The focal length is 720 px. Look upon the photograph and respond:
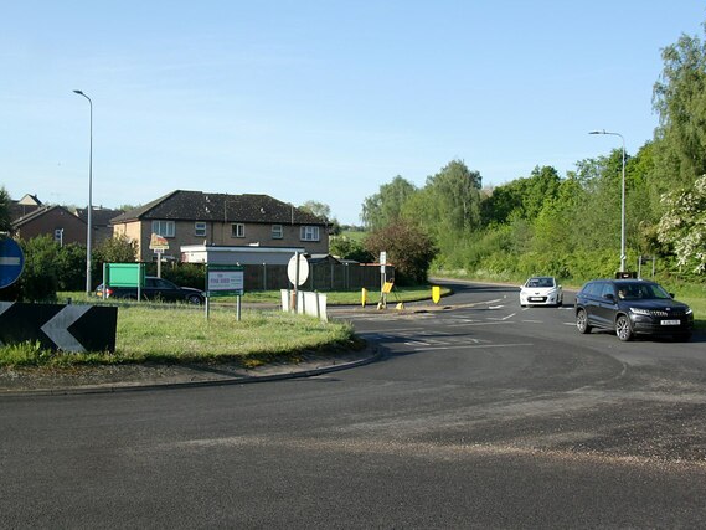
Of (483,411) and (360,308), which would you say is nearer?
(483,411)

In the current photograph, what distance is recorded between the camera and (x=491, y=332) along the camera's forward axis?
22473mm

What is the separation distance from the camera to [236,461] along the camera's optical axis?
266 inches

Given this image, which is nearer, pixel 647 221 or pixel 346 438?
pixel 346 438

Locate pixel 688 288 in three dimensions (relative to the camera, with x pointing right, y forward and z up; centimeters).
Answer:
(2089, 4510, -147)

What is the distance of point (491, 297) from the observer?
48.4 meters

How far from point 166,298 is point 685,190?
87.7 ft

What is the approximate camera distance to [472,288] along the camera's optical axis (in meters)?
64.6

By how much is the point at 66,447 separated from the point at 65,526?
235 cm

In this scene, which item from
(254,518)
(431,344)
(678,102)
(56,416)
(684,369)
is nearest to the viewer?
(254,518)

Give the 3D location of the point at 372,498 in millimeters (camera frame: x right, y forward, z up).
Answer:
(156, 5675, -1828)

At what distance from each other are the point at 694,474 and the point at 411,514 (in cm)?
282

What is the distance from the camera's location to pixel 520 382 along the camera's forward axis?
471 inches

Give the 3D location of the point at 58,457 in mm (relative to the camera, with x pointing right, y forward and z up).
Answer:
(-2745, 6769, -1796)

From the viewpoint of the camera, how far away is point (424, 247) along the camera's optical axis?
203ft

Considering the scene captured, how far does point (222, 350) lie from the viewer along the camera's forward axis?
12912 mm

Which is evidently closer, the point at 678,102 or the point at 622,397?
the point at 622,397

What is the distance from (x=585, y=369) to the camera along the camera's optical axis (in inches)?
542

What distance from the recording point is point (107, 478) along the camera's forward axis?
20.0ft

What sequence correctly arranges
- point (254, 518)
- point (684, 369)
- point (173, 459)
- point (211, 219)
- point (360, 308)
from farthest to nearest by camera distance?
point (211, 219) > point (360, 308) > point (684, 369) > point (173, 459) > point (254, 518)

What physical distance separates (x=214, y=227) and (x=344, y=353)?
4816 cm

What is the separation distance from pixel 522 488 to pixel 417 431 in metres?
2.29

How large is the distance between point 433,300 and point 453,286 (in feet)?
90.4
